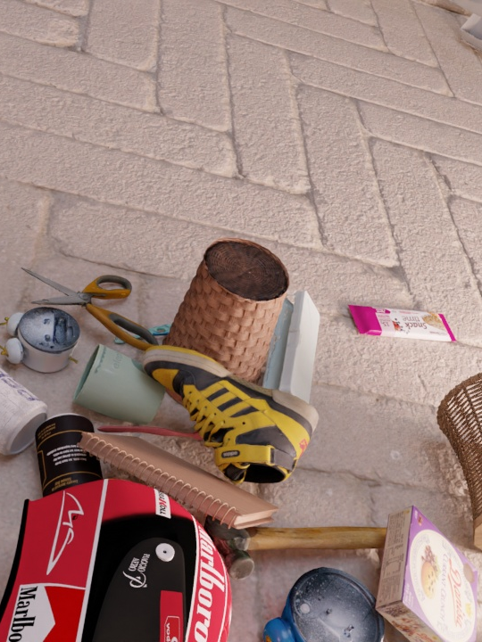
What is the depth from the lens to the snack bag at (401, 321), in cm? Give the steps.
Edge pixels: (353, 319), (450, 328)
True size parallel to the image plane ≈ 17.0 cm
Size in the image = sqrt((450 - 353)^2 + (328 - 319)^2) = 97 px
Focal length ≈ 820 px
Depth = focal length * true size / size in the image = 820 * 17.0 / 97 = 143.7 cm
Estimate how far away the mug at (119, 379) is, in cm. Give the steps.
Edge pixels: (83, 372), (160, 405)
True size parallel to the image plane ≈ 11.2 cm
Size in the image = sqrt((160 - 83)^2 + (405 - 372)^2) = 84 px
Depth = focal length * true size / size in the image = 820 * 11.2 / 84 = 109.3 cm
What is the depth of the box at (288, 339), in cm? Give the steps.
Edge pixels: (301, 290), (287, 392)
True size parallel to the image plane ≈ 15.4 cm
Size in the image = sqrt((301 - 287)^2 + (392 - 290)^2) = 103 px
Depth = focal length * true size / size in the image = 820 * 15.4 / 103 = 122.6 cm
